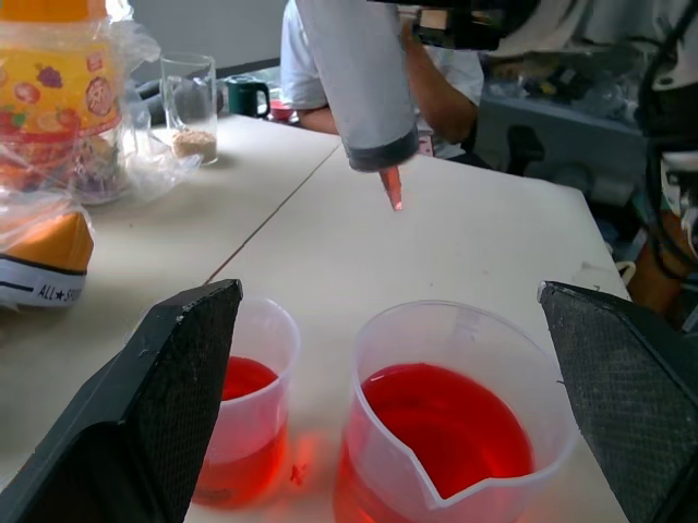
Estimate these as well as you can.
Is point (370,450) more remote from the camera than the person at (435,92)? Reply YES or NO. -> NO
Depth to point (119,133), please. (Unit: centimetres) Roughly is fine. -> 43cm
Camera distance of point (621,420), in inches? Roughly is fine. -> 3in
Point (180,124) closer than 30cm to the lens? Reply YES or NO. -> NO
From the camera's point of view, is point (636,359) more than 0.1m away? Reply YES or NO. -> NO
